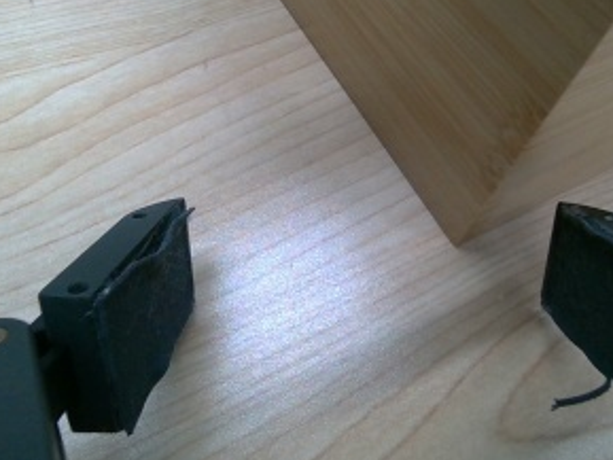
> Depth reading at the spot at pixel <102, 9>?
about 0.143 meters
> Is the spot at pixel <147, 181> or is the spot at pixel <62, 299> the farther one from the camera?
the spot at pixel <147, 181>
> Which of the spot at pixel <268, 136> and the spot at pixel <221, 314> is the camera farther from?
the spot at pixel <268, 136>
